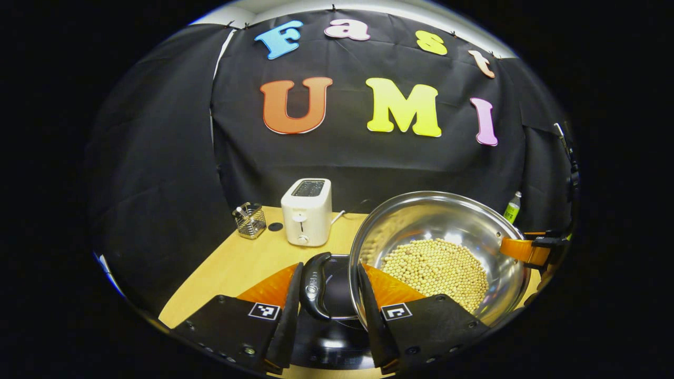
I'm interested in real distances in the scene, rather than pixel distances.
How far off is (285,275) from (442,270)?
0.664ft

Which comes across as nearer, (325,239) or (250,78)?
(325,239)

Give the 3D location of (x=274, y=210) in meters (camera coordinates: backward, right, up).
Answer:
(-0.664, -0.259, -0.089)

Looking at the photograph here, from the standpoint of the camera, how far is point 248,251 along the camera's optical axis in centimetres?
39.4

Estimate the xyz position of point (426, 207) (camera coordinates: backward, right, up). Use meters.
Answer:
(-0.224, 0.134, -0.026)

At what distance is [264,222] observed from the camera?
20.10 inches

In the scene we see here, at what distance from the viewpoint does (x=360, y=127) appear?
0.644 m

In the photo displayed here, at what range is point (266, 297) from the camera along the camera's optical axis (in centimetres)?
7.6

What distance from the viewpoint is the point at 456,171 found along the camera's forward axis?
65.1cm

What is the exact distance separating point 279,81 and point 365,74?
374 millimetres

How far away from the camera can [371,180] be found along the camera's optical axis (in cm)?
71.7

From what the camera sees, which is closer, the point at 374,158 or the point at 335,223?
the point at 335,223

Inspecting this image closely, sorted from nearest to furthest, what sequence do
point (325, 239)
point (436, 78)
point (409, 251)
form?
point (409, 251)
point (325, 239)
point (436, 78)

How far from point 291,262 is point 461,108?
3.284ft

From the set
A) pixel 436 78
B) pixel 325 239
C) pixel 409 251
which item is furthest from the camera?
pixel 436 78

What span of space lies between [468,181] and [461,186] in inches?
2.19

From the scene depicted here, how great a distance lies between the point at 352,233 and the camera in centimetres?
52.8

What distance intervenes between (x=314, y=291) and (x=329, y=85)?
0.753 meters

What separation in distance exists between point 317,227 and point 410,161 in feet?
1.707

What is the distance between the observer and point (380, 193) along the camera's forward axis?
2.410ft

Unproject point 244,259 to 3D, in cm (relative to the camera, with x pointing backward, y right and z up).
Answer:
(-36.3, -24.3, -20.1)

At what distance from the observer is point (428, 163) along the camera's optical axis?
66.9 centimetres

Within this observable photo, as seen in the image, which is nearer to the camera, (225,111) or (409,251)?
(409,251)
